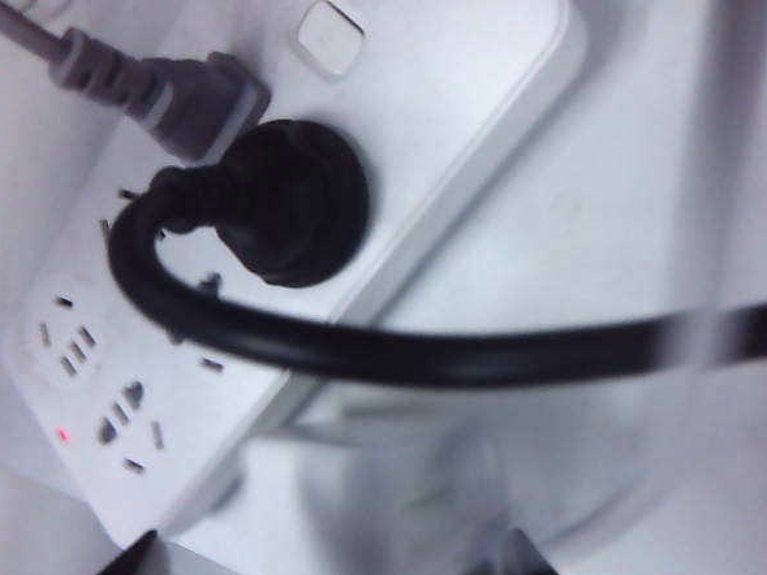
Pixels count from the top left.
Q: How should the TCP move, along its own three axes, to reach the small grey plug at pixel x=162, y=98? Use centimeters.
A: The hand-frame displacement from the fingertips to the small grey plug at pixel x=162, y=98 is 4.3cm to the left, 5.3cm up and 7.4cm forward.
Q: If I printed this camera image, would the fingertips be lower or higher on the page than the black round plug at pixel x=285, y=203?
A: In the camera image, the fingertips appear lower than the black round plug at pixel x=285, y=203.
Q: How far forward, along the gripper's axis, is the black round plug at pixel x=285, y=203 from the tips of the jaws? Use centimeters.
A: Estimated 5.8cm.
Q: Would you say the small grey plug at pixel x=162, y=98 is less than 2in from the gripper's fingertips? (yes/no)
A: no
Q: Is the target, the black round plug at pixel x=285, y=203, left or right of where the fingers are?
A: It's left for the black round plug at pixel x=285, y=203.
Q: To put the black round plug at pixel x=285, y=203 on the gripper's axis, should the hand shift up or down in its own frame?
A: To aim directly at the black round plug at pixel x=285, y=203, the end effector must shift, in its own frame, up.
